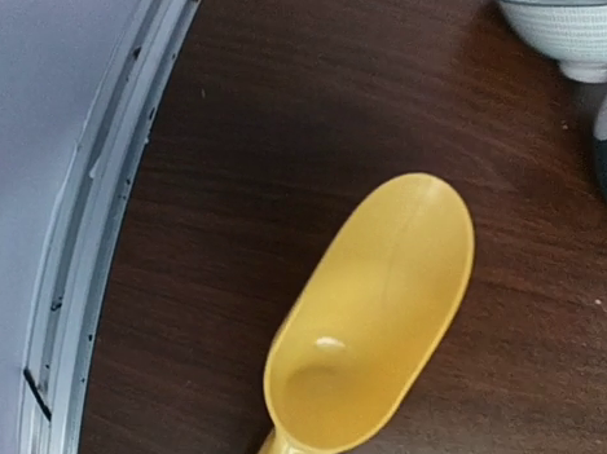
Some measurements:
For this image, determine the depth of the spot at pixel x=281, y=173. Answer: Estimated at 22.4 centimeters.
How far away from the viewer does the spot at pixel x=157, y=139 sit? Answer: Maybe 22.3 centimeters.
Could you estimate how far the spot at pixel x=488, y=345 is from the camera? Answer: 21.6 centimeters, roughly.
